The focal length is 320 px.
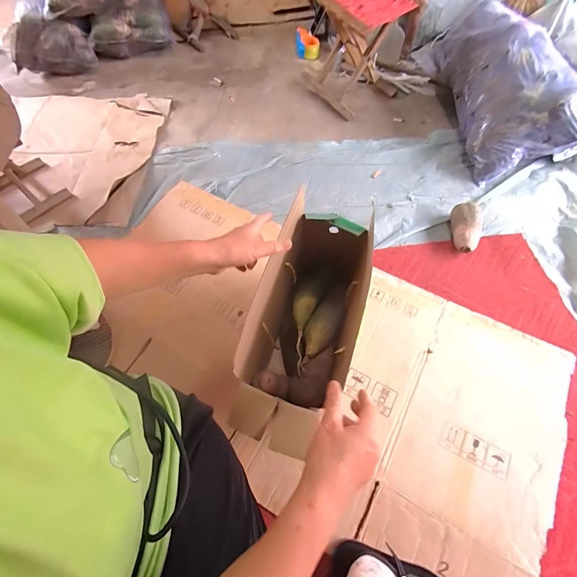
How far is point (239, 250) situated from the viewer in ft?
1.422

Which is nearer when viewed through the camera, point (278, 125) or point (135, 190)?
point (135, 190)

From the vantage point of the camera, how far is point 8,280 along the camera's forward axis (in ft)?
0.615

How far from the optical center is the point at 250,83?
1.385 meters

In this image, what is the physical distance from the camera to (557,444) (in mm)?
671

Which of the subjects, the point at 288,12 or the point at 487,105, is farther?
the point at 288,12

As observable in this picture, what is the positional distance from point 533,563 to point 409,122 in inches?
52.18

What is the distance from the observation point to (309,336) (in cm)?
65.8

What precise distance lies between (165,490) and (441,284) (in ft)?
2.634

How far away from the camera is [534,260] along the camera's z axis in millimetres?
912

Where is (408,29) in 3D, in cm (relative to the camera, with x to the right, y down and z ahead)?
(50.9, -109.7, 133.2)

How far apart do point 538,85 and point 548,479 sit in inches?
41.89

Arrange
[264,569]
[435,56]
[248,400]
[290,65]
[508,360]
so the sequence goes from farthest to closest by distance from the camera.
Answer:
[290,65] > [435,56] > [508,360] > [248,400] > [264,569]

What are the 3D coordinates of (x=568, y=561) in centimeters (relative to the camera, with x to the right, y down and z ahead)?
(53.1, 51.6, 60.2)

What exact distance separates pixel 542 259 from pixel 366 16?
3.087ft

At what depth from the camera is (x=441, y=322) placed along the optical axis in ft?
2.668

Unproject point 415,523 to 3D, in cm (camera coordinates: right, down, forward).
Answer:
(25.1, 46.3, 62.9)

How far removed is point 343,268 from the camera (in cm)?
78.3

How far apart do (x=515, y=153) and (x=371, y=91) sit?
2.072 feet

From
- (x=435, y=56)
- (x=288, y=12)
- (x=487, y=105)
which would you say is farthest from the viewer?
(x=288, y=12)

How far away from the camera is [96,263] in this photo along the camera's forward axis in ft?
1.233

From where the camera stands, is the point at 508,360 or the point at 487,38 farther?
the point at 487,38

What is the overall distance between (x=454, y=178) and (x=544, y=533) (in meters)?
0.961
